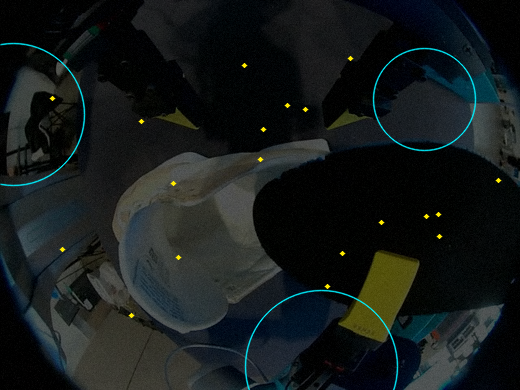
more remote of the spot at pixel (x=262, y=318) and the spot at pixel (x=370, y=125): spot at pixel (x=262, y=318)
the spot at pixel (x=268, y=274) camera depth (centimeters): 12.0
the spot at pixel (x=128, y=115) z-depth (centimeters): 17.1
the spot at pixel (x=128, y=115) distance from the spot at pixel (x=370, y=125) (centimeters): 32.8
